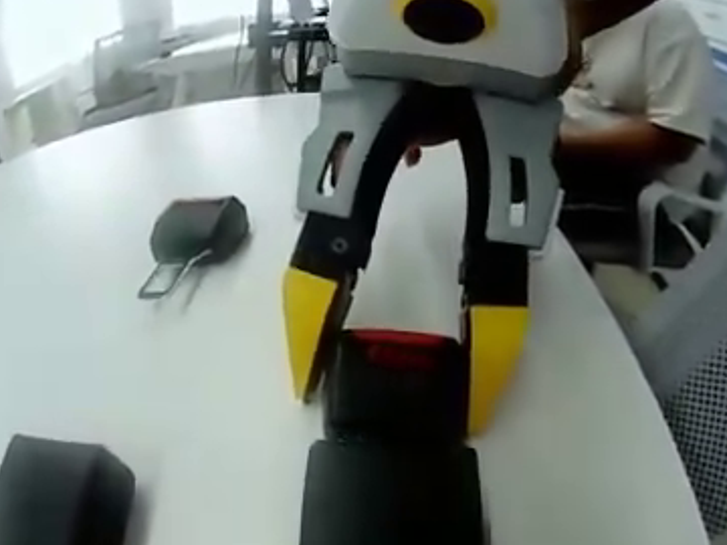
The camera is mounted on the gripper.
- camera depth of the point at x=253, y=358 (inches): 7
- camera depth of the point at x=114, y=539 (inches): 4
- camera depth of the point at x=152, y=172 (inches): 15
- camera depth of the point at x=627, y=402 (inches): 7
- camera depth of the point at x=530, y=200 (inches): 6
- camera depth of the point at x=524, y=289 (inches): 6
